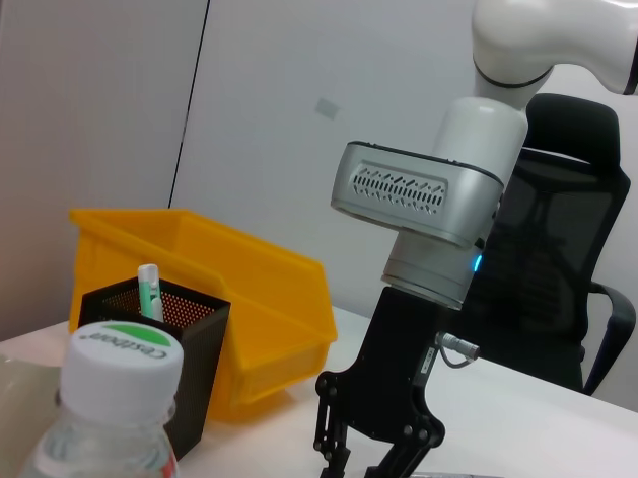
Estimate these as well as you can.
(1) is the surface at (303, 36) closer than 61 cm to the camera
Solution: No.
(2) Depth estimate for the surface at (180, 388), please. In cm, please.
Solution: Around 38.5 cm.
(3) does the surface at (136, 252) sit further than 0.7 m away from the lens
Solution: No.
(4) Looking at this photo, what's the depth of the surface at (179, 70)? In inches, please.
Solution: Around 31.9 in.
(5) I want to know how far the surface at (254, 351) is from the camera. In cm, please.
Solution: Around 59.0 cm.
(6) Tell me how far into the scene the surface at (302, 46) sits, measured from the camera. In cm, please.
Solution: Around 82.8 cm.
